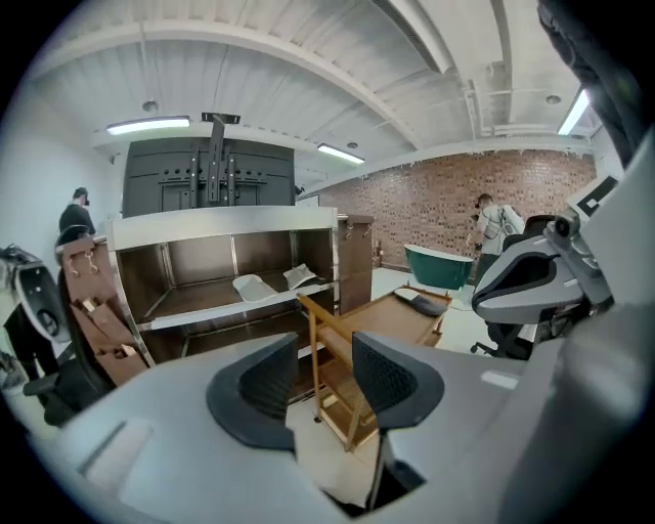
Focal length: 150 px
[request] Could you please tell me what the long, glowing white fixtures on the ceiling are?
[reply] They are ceiling lights.
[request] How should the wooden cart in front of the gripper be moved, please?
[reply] Slowly, keeping it level and steady.
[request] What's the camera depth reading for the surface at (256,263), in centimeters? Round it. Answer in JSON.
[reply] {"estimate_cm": 84}
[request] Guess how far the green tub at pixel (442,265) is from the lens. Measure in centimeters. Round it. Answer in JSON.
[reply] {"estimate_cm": 224}
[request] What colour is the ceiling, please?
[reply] White.
